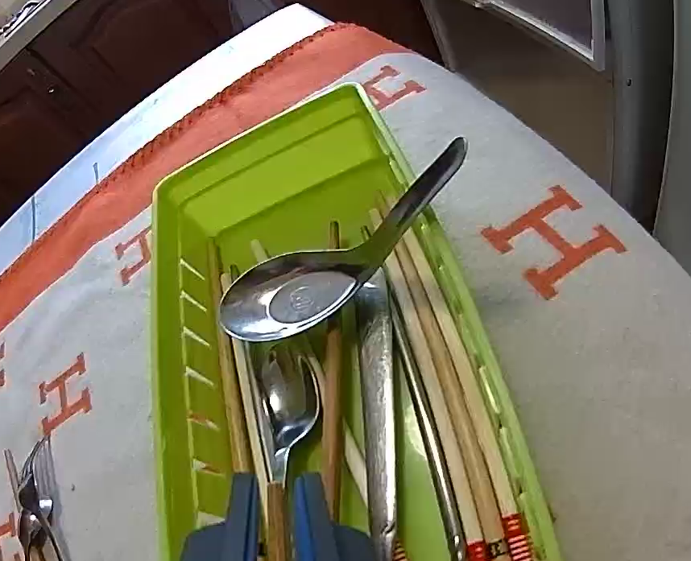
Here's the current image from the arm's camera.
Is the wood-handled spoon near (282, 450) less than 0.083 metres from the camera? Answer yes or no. no
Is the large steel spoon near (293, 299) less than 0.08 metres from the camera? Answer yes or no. no
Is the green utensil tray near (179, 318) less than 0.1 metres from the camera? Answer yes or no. no
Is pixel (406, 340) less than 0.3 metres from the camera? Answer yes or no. yes
